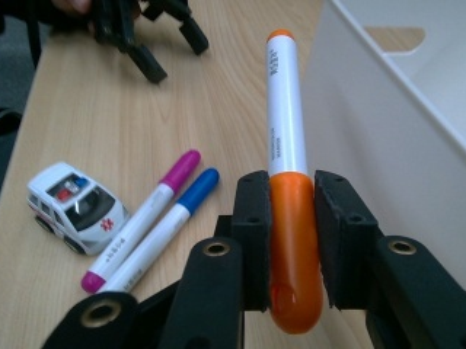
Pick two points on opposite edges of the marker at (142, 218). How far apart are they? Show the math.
Physical size ≈ 13.3 cm
Endpoints: (85, 290), (197, 151)
Size in pixels = √((197 − 85)² + (290 − 151)²) = 179 px
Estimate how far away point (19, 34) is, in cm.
139.2
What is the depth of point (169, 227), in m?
0.23
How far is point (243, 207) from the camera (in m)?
0.08
